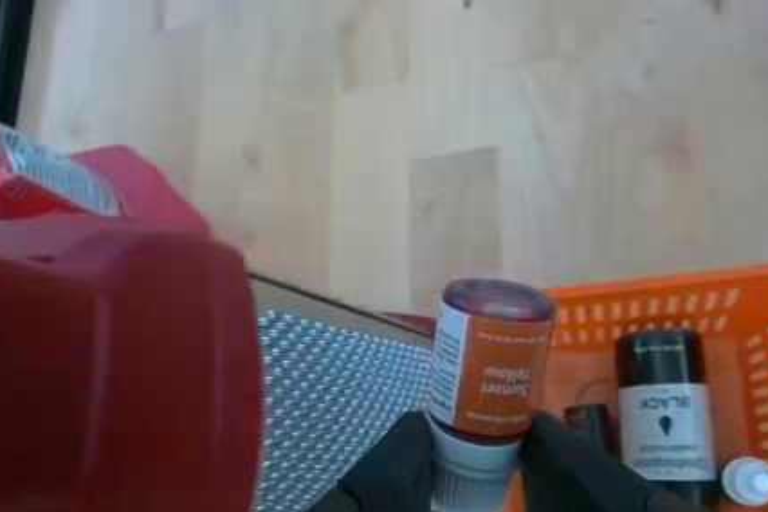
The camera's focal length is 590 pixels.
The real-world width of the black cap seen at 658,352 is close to 2.0 centimeters.
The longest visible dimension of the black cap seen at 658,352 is 3.2 centimeters.
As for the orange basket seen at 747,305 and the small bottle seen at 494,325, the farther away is the orange basket.
